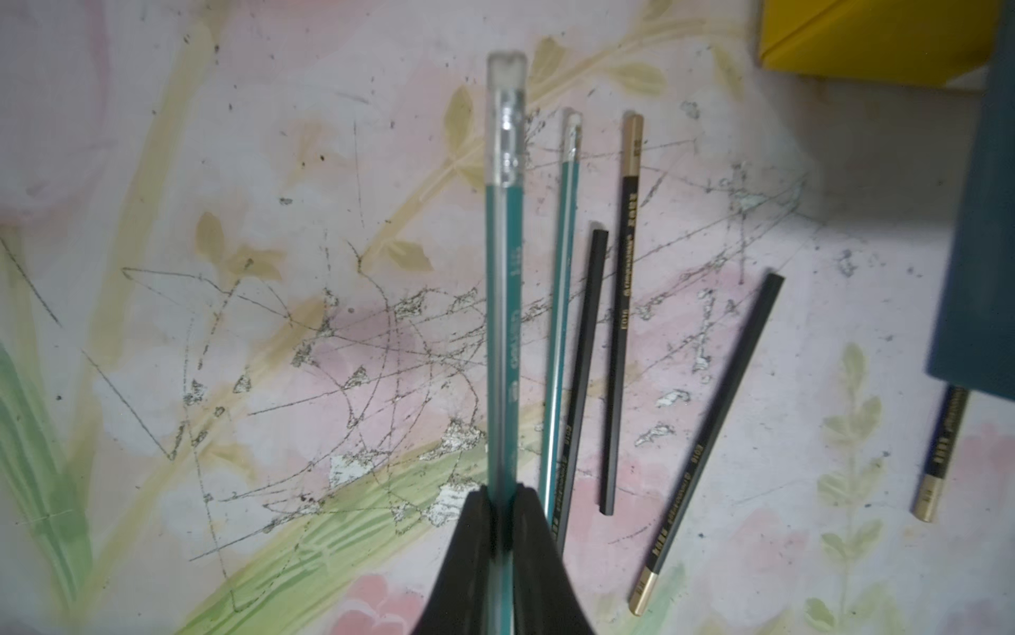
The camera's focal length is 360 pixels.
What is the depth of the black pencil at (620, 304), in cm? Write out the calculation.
Real span ≈ 17.7 cm
Edges: (605, 514), (634, 113)
Span in the image = √((634 - 605)² + (514 - 113)²) = 402 px
Distance = focal length · real span / span in the image = 360 · 17.7 / 402 = 15.9 cm
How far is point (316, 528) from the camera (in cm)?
16.7
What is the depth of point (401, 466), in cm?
16.9
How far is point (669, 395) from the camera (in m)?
0.180
